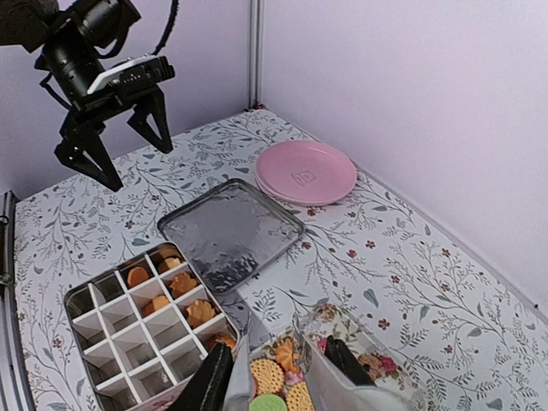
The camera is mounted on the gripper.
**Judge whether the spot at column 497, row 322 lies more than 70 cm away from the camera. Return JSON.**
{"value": false}

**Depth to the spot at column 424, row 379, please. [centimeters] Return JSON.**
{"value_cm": 29.7}

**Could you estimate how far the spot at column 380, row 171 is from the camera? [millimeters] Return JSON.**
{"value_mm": 589}

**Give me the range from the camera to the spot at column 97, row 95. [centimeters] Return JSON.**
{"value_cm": 24.8}

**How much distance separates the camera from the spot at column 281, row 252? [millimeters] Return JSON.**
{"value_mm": 441}

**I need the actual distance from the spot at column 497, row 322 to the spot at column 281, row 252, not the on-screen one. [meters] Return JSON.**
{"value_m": 0.377}

